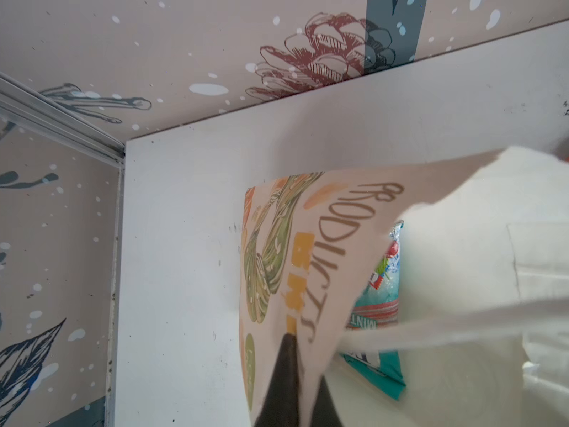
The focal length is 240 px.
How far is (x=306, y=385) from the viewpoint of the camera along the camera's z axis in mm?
70

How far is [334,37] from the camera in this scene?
36.9 cm

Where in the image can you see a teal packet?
(375, 317)

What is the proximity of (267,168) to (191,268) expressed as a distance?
21.1cm

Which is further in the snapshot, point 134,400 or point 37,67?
point 134,400

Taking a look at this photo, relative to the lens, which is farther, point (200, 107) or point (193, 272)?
point (200, 107)

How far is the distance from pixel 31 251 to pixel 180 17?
0.41 metres

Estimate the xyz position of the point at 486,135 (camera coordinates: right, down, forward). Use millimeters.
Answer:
(308, -111, 349)

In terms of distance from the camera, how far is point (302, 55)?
15.45 inches

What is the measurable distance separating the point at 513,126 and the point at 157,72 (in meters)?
0.56

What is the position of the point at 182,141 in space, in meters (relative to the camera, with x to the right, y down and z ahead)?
(-0.202, -0.136, 0.489)

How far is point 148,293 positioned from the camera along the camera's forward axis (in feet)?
1.46

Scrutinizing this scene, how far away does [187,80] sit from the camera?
418mm

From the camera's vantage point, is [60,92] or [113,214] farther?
[113,214]

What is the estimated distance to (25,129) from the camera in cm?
41.8

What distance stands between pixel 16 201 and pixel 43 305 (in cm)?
16.1

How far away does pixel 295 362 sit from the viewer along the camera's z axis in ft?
0.26

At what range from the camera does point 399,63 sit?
16.47 inches
